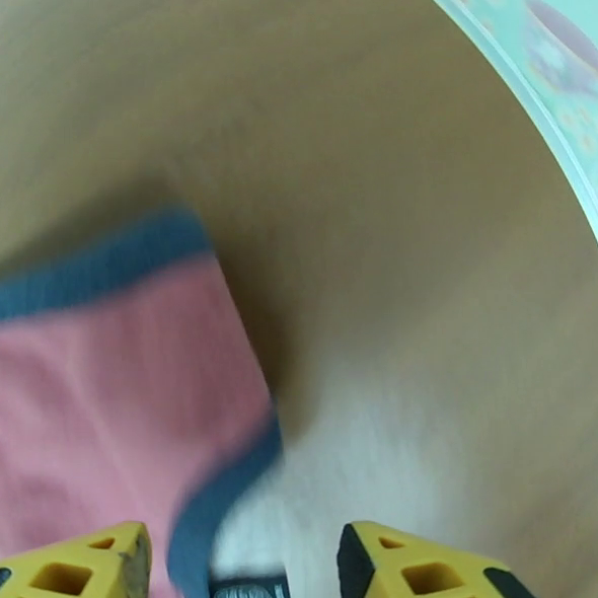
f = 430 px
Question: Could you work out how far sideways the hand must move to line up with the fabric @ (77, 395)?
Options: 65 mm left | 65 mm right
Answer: 65 mm left

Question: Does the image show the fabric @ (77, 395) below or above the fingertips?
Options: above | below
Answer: above

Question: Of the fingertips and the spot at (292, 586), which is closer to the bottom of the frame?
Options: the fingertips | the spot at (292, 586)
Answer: the spot at (292, 586)

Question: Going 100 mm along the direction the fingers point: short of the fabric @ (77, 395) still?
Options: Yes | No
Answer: No

